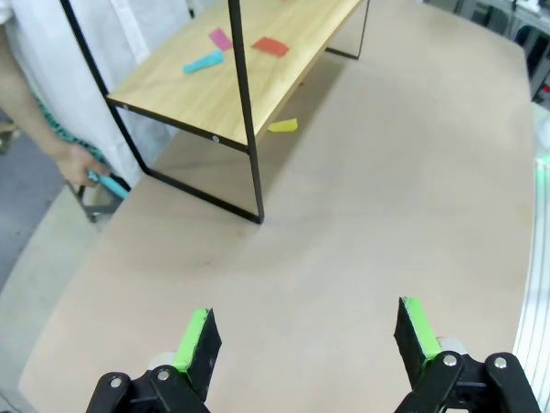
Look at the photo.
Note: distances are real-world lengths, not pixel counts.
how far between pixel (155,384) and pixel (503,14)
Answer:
About 2634 mm.
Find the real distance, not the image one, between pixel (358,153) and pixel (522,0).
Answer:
Somewhere around 1697 mm.
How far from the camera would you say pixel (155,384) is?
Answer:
About 90 mm from the camera.
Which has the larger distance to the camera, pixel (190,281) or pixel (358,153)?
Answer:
Pixel (358,153) is more distant.
